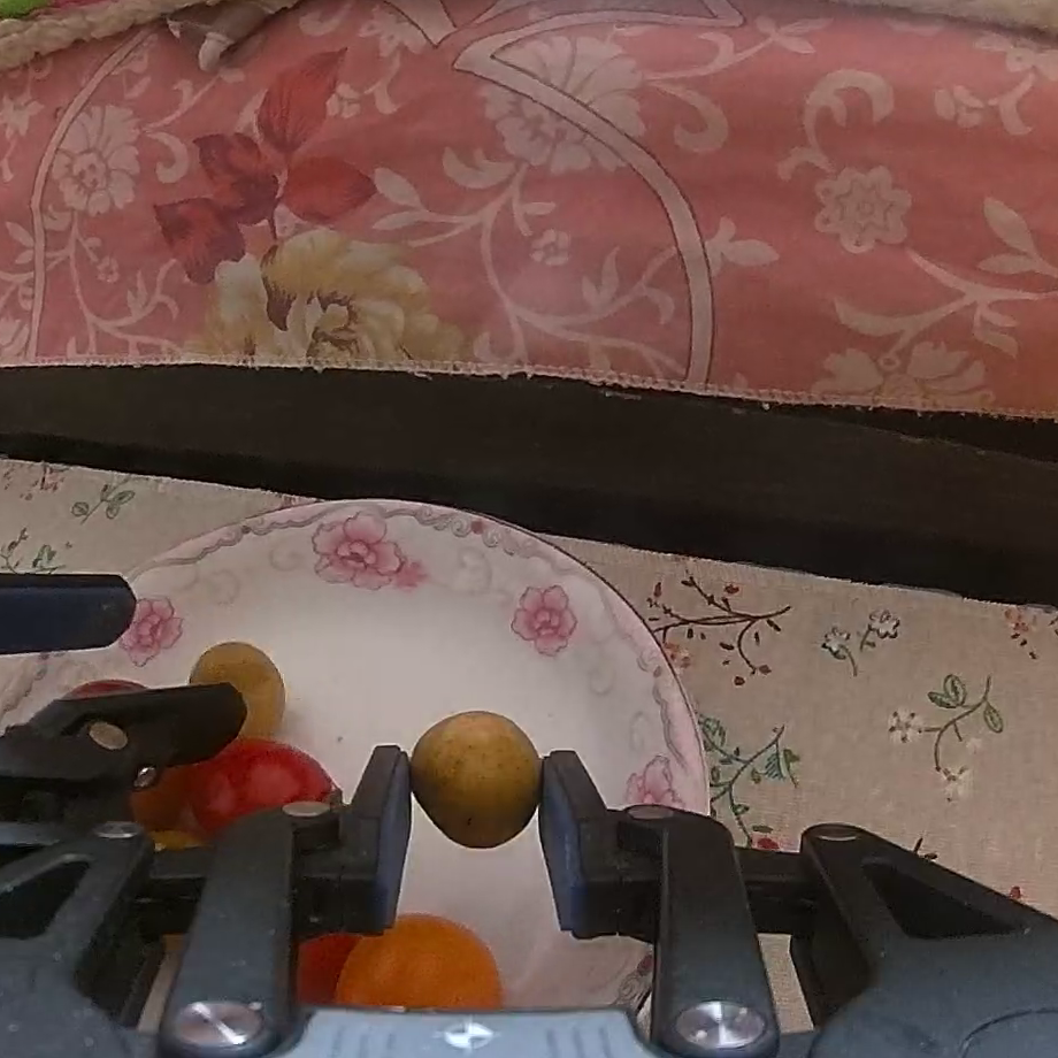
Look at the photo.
In this photo, the way the small tan round fruit located at column 474, row 766 must go, left or right, to reach the red tomato located at column 251, row 776 is left.
The orange fruit located at column 423, row 963 is placed, relative to the red tomato located at column 251, row 776, to the right in this shot.
In image terms, the vertical direction the orange fruit located at column 423, row 963 must move to reach the white floral plate located at column 391, row 615 is up.
The small tan round fruit located at column 474, row 766 is the target; the vertical direction the orange fruit located at column 423, row 963 needs to travel in the image is up.
Toward the red tomato located at column 251, row 776, the white floral plate located at column 391, row 615 must move in the image in this vertical direction: down.
Pushing the orange fruit located at column 423, row 963 to the white floral plate located at column 391, row 615 moves it, in depth from the camera, farther
